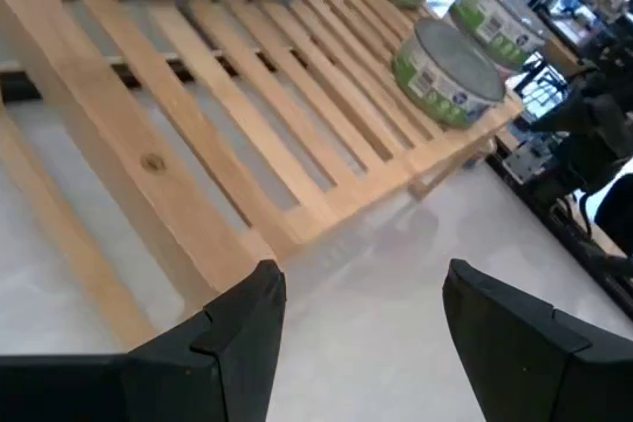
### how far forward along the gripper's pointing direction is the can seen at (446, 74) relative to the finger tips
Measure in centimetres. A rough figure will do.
about 17 cm

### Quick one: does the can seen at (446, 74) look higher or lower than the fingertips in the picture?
higher

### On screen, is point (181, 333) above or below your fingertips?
below

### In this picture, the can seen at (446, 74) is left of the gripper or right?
right

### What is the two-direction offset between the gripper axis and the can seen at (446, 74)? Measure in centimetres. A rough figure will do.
7 cm to the right / 6 cm up

